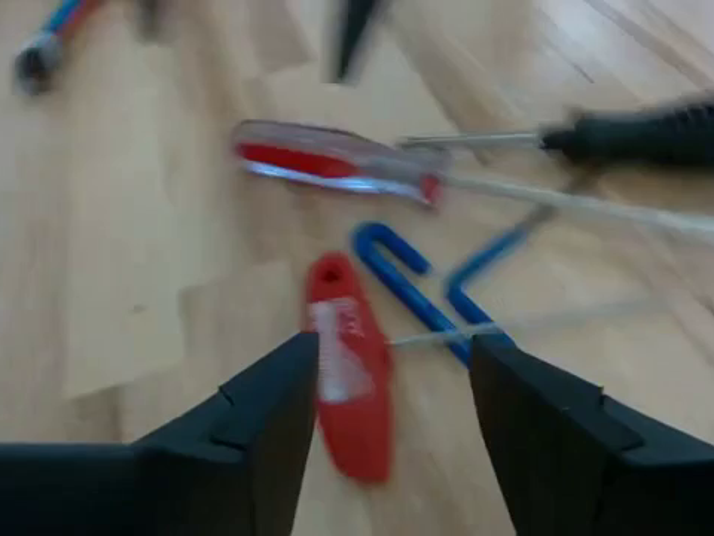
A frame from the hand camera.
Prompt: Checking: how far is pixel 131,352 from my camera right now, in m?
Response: About 0.176 m.

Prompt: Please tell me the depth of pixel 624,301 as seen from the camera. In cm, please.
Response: About 17.3 cm.

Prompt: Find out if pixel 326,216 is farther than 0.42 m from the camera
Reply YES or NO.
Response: NO.

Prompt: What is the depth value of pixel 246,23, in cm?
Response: About 31.4 cm.

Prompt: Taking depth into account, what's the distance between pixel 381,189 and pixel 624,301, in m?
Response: About 0.101 m.

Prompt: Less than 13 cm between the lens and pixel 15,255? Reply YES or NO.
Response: NO.

